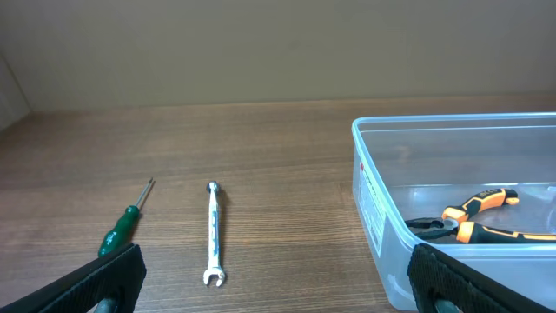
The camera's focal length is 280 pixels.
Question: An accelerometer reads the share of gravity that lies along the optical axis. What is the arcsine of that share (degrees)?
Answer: 34

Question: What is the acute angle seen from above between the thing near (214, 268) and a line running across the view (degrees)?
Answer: 82

